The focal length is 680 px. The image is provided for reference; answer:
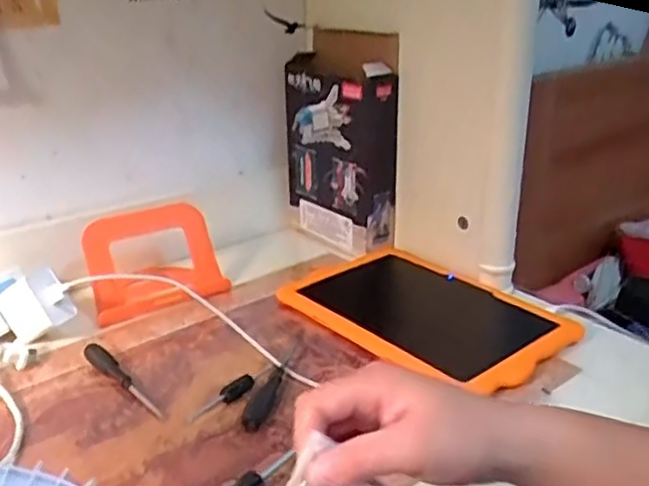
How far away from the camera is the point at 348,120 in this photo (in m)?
0.79

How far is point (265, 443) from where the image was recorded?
1.696ft

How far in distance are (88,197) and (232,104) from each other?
0.658 ft

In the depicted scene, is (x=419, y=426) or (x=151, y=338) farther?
(x=151, y=338)

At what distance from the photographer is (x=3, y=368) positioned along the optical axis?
59.8cm

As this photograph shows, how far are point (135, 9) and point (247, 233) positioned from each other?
32.2 cm

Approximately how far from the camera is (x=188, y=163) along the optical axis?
0.82 meters

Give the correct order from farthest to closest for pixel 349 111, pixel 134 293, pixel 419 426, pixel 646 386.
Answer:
pixel 349 111 > pixel 134 293 > pixel 646 386 > pixel 419 426

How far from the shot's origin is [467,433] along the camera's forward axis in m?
0.33

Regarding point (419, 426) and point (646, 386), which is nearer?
point (419, 426)

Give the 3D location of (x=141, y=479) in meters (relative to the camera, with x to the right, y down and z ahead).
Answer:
(-0.130, 0.169, 0.482)

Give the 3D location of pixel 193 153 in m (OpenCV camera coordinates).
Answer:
(-0.159, -0.109, 0.822)

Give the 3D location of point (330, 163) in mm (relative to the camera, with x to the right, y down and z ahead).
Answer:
(7, -98, 833)

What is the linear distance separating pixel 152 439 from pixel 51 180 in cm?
34.2

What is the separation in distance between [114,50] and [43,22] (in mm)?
78

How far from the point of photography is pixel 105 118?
0.74m

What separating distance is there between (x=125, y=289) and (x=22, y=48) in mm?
257

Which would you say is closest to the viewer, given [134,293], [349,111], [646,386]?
[646,386]

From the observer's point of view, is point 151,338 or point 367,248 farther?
point 367,248

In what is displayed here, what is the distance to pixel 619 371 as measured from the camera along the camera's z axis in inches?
24.21

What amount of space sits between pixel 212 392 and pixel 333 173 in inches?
13.49

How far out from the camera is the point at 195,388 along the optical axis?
579mm

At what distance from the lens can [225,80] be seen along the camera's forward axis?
0.79 m
